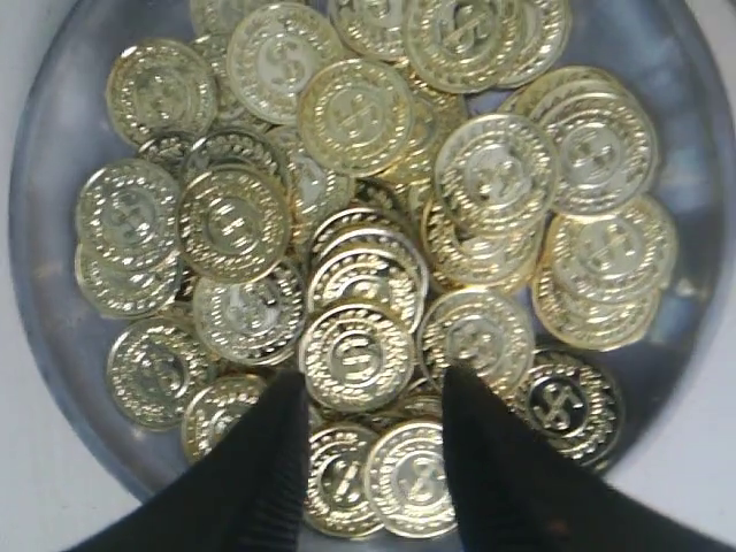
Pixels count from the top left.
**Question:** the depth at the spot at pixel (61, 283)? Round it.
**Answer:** 0.17 m.

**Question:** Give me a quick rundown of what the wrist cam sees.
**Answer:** A round, clear-looking container full of shiny gold coins sits on a pale surface, seen from above. The coins are piled loosely and overlap, many with a raised symbol in the middle. Two dark gripper fingers come in from the bottom edge.

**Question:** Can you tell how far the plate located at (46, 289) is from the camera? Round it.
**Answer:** 0.17 m.

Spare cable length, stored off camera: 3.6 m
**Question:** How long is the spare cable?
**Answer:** The spare cable is 3.6 m long.

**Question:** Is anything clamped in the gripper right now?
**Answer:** Nothing clearly clamped; fingers are open

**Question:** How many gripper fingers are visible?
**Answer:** There are two gripper fingers visible.

